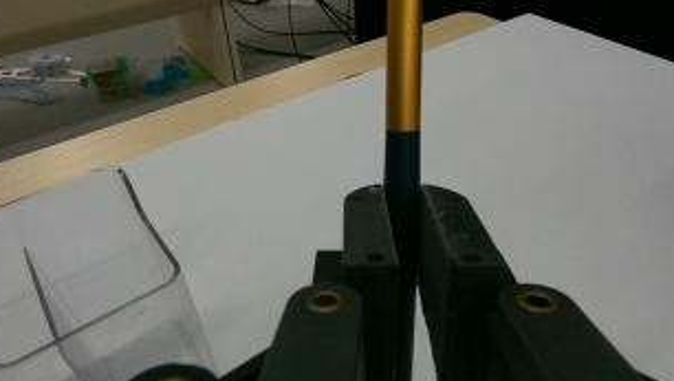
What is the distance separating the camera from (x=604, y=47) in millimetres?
511

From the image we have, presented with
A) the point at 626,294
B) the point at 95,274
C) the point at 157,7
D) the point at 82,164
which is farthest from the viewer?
the point at 157,7

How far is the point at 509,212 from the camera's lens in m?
0.320

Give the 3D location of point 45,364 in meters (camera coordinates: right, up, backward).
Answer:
(-0.090, -0.054, -0.152)

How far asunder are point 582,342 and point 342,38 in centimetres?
208.5

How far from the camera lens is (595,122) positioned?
15.49 inches

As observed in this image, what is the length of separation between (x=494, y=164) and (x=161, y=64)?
1.845 m

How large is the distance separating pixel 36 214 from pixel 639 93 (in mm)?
477

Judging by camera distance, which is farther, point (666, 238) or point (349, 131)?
point (349, 131)

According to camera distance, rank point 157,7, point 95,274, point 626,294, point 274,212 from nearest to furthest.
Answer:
point 95,274 → point 626,294 → point 274,212 → point 157,7

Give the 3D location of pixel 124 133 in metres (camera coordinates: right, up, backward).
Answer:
(-0.195, 0.053, -0.451)

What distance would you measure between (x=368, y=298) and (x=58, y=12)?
5.362 feet

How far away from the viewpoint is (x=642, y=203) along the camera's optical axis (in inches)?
12.57

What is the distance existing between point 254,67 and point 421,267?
6.192 feet

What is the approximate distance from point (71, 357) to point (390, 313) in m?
0.128

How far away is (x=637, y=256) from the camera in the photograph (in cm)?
28.7

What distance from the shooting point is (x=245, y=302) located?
0.912 ft

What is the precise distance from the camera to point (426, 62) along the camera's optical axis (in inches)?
19.15

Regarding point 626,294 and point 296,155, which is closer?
point 626,294

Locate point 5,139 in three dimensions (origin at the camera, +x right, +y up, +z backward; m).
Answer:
(-1.079, 0.165, -1.614)

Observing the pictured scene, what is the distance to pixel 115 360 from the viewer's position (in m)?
0.170

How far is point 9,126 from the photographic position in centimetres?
167.7

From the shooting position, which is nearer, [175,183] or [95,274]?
[95,274]
